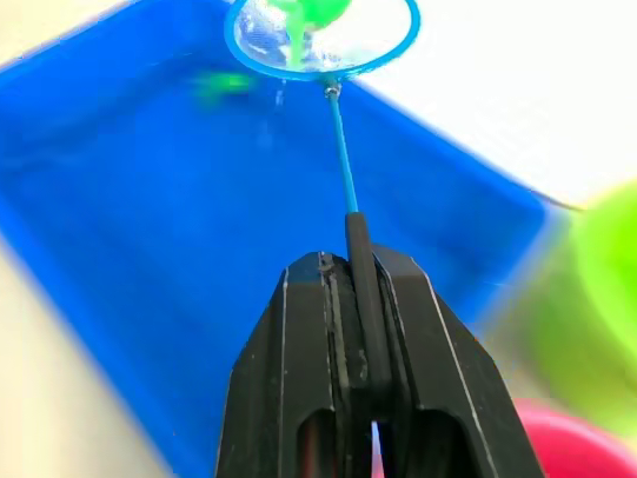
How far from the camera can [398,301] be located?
0.07m

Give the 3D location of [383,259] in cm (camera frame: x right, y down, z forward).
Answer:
(1.1, 0.3, 7.9)

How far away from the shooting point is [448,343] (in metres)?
0.06

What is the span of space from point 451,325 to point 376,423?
0.056 ft

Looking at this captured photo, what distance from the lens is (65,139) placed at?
1.028ft

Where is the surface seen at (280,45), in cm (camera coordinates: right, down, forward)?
(-1.4, -7.3, 17.2)

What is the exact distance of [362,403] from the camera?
0.06 meters

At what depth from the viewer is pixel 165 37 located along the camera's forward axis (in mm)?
326

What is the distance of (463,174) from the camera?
0.756 ft

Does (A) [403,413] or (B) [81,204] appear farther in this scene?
(B) [81,204]

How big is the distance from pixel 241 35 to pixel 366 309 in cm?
13.5

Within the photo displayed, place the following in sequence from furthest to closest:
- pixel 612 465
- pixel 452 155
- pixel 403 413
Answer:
pixel 452 155
pixel 612 465
pixel 403 413

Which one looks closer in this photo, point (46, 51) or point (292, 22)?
point (292, 22)

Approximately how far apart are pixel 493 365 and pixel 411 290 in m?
0.02

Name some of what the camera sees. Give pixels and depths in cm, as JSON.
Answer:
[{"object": "green fish", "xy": [317, 1], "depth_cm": 17.8}]

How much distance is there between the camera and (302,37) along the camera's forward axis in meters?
0.17

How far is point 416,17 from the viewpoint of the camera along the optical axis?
0.607ft
